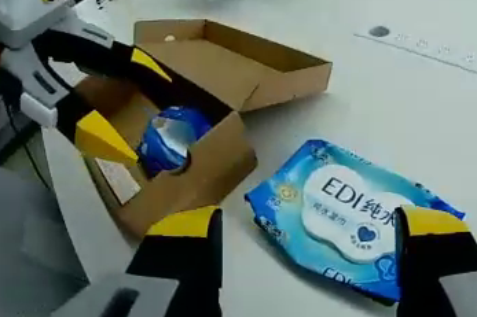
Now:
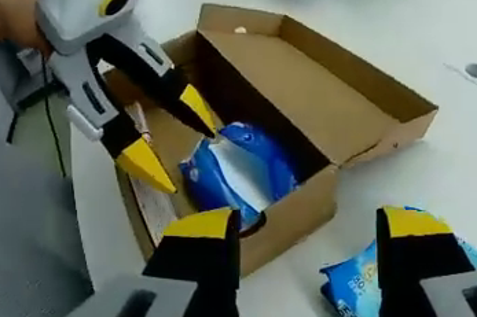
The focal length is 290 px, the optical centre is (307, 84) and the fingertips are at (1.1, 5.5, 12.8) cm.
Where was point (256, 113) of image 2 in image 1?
[186, 97]
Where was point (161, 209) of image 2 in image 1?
[123, 176]
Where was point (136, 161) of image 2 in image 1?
[92, 131]
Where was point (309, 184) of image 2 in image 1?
[219, 128]
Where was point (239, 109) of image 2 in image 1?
[174, 97]
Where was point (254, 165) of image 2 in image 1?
[186, 131]
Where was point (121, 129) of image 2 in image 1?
[73, 105]
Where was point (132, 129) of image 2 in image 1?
[84, 104]
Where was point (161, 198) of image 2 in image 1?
[122, 168]
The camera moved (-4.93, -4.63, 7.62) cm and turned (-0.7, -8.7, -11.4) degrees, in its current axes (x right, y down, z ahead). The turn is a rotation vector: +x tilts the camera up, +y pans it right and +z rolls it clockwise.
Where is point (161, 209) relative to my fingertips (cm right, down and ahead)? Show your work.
Match in image 1: (123, 176)
Lens distortion: too large to triangulate
Depth by eye ≈ 20.0 cm
Right of the camera ≈ -11.9 cm
Down from the camera ≈ 10.3 cm
From the fingertips = (right, down, depth) - fingertips = (-11.9, 10.3, 20.0) - (1.1, 5.5, 12.8) = (-13.0, 4.8, 7.2) cm
Is that point where the fingertips would close? no
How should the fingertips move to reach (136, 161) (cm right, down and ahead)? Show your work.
Match in image 1: (92, 131)
Lens distortion: too large to triangulate
Depth by eye ≈ 17.1 cm
Right of the camera ≈ -11.8 cm
Down from the camera ≈ 5.3 cm
From the fingertips = (right, down, depth) - fingertips = (-11.8, 5.3, 17.1) - (1.1, 5.5, 12.8) = (-12.9, -0.2, 4.3) cm
Is that point where the fingertips would close? no
